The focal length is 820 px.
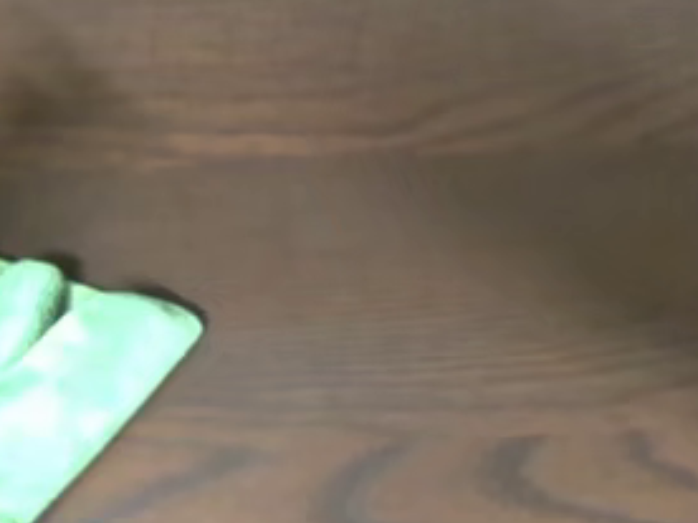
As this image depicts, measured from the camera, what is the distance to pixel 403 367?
0.469 metres

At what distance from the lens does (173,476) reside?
440 mm

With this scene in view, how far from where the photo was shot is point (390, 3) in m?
0.567

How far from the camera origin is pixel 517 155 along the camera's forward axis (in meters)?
0.525

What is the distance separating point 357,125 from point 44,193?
20.3 cm

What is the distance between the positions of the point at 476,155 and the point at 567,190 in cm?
6.0

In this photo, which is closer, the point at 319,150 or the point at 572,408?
the point at 572,408

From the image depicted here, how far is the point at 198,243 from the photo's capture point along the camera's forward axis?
0.492 meters

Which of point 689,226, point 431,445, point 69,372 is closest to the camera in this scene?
point 69,372

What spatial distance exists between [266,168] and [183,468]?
0.189m

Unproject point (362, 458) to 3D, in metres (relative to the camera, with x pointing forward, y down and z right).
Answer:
(0.449, 0.107, 0.007)

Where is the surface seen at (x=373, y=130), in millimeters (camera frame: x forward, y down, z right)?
(527, -84, 15)

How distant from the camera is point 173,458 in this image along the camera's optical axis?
1.454 ft

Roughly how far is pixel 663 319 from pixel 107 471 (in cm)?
32.6

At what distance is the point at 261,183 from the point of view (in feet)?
1.670

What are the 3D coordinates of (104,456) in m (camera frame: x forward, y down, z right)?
(0.442, 0.106, -0.133)

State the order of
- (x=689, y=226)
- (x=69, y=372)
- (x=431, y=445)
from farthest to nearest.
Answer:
(x=689, y=226) > (x=431, y=445) > (x=69, y=372)

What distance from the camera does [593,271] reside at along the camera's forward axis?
19.55 inches

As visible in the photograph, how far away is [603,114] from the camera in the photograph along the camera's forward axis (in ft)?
1.769

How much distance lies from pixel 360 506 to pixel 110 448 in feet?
0.457

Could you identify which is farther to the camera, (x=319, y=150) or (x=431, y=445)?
(x=319, y=150)

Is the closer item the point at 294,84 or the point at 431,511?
the point at 431,511

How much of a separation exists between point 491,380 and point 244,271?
15.6 cm
